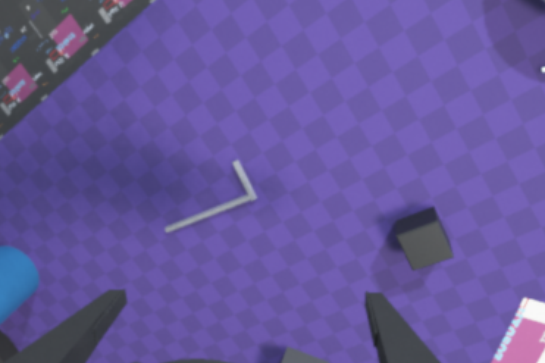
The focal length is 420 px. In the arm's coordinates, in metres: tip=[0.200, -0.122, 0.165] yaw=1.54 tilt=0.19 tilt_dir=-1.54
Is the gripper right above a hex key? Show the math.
Hex key: at (219, 207)
Where the gripper would land: (304, 196)
Offset right in the picture ≈ -0.061 m
Offset up in the picture ≈ -0.012 m
Picture right, in the arm's axes = (cos(yaw), sin(yaw)) = (cos(1.54), sin(1.54)) = (0.031, 1.000)
Picture up, in the arm's axes = (-sin(yaw), cos(yaw)) = (-1.000, 0.031)
Move = offset right × picture right + offset up × picture up = -0.061 × (0.031, 1.000) + (-0.012) × (-1.000, 0.031) = (0.010, -0.061) m
Target = tip + move = (0.200, -0.122) + (0.010, -0.061) = (0.210, -0.183) m
Distance to move = √(0.010² + (-0.061)²) = 0.062 m
Lined up (within 0.02 m)? 0.062 ≥ 0.02, so no
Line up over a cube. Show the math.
Cube: at (423, 238)
Where the gripper would land: (304, 196)
Offset right in the picture ≈ 0.077 m
Offset up in the picture ≈ -0.011 m
Picture right, in the arm's axes = (cos(yaw), sin(yaw)) = (cos(1.54), sin(1.54)) = (0.031, 1.000)
Picture up, in the arm's axes = (-sin(yaw), cos(yaw)) = (-1.000, 0.031)
Move = offset right × picture right + offset up × picture up = 0.077 × (0.031, 1.000) + (-0.011) × (-1.000, 0.031) = (0.013, 0.077) m
Target = tip + move = (0.200, -0.122) + (0.013, 0.077) = (0.213, -0.045) m
Distance to move = √(0.013² + 0.077²) = 0.078 m
Lined up before moving (within 0.02 m)? 0.078 ≥ 0.02, so no
